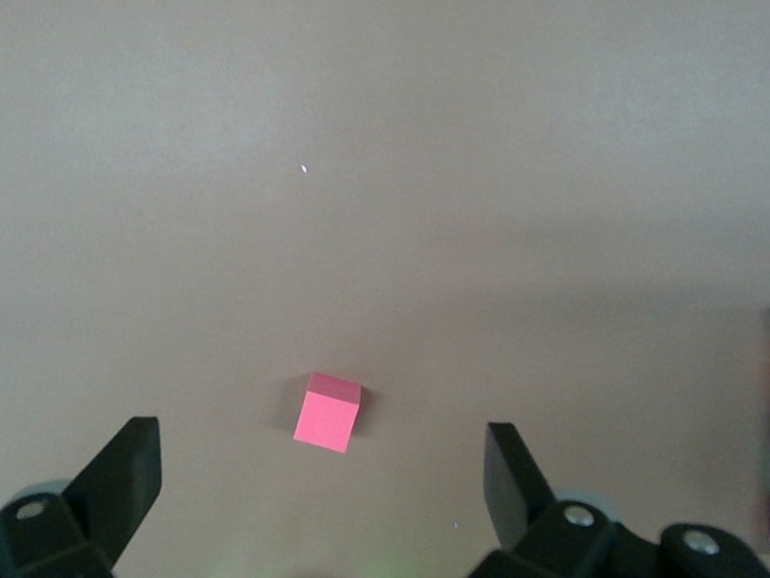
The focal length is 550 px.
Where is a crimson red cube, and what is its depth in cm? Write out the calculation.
Location: (327, 413)
Endpoints: (319, 445), (339, 378)
Apparent span = √((339 - 319)² + (445 - 378)²) = 70 px
Real span ≈ 7.8 cm
Distance = focal length × real span / apparent span = 550 × 7.8 / 70 = 61.3 cm
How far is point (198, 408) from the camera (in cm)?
67.8
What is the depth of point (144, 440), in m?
0.138
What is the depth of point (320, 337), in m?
0.660
